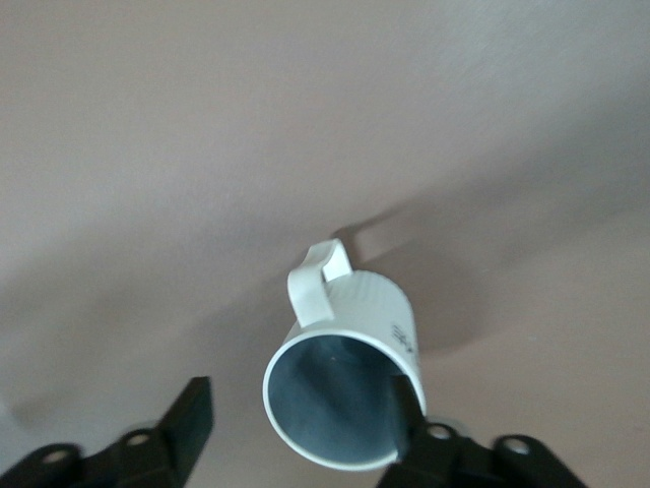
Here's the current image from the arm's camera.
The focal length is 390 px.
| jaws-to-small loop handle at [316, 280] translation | 1 centimeter right, 4 centimeters up, 4 centimeters forward |
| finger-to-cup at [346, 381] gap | 9 centimeters |
